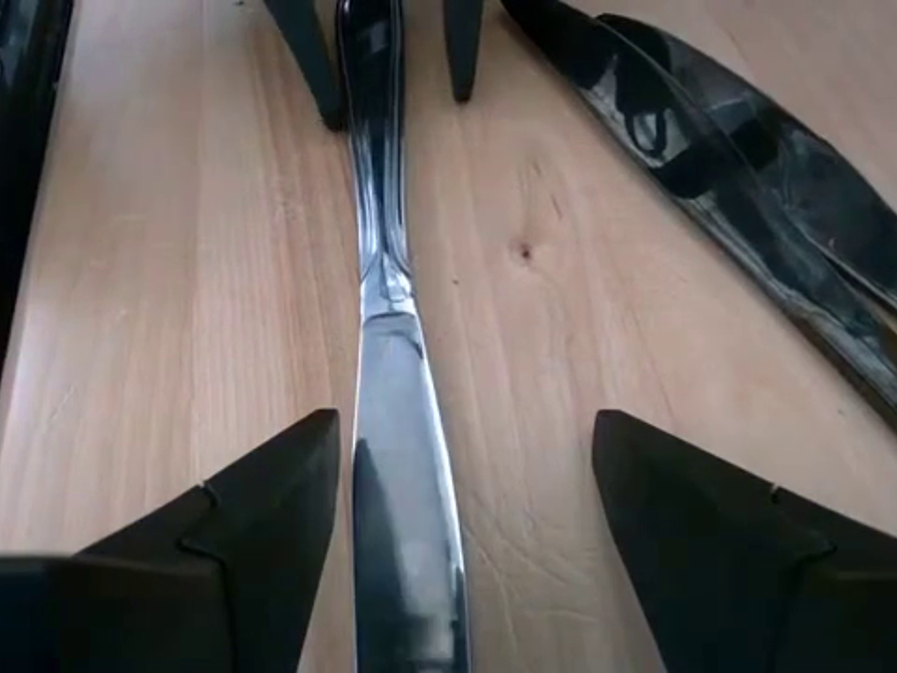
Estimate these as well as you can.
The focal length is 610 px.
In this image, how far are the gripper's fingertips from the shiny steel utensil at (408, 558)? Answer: ~2.4 cm
